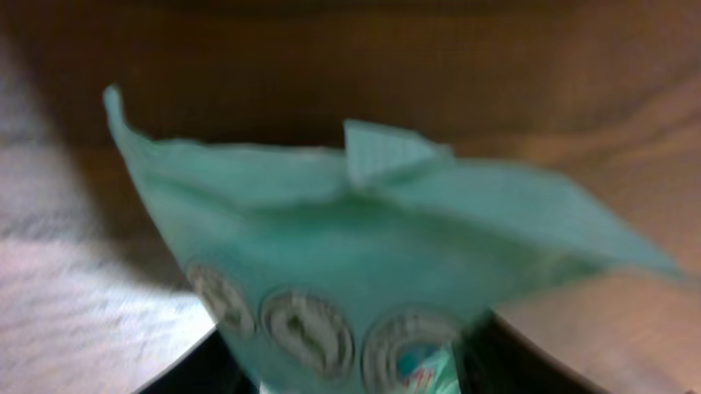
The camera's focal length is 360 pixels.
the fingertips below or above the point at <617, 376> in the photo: Above.
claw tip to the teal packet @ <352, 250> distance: 2.5 centimetres.
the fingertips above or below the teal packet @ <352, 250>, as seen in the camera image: Below.
